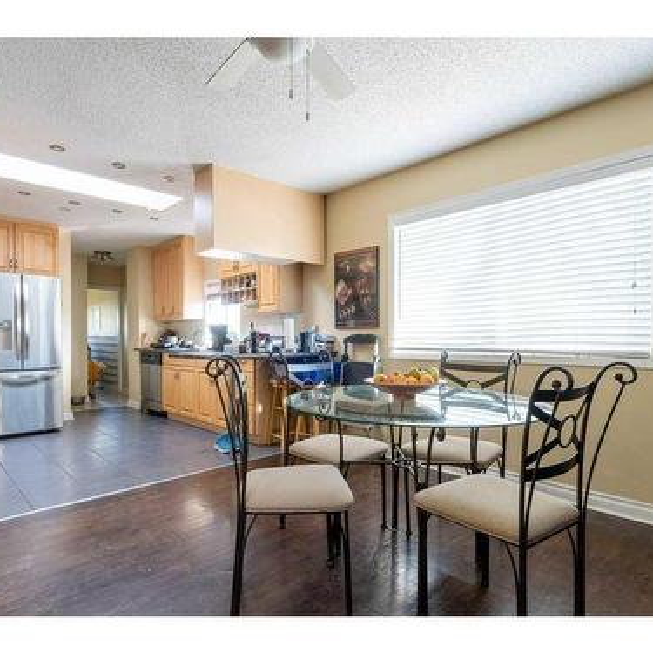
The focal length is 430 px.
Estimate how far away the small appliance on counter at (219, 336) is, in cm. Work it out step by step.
Opposite edges: (219, 324), (219, 351)
Actual size: about 36.1 cm
Size in the image = 351 - 324 = 27 px
Depth = focal length * actual size / size in the image = 430 * 36.1 / 27 = 574.9 cm
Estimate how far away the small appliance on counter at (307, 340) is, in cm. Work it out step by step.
Opposite edges: (306, 328), (306, 353)
Actual size: about 25.5 cm
Size in the image = 353 - 328 = 25 px
Depth = focal length * actual size / size in the image = 430 * 25.5 / 25 = 438.6 cm
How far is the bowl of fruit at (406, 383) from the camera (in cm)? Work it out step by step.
Opposite edges: (365, 381), (437, 371)
Actual size: about 34.0 cm
Size in the image = sqrt((437 - 365)^2 + (381 - 371)^2) = 73 px
Depth = focal length * actual size / size in the image = 430 * 34.0 / 73 = 200.3 cm
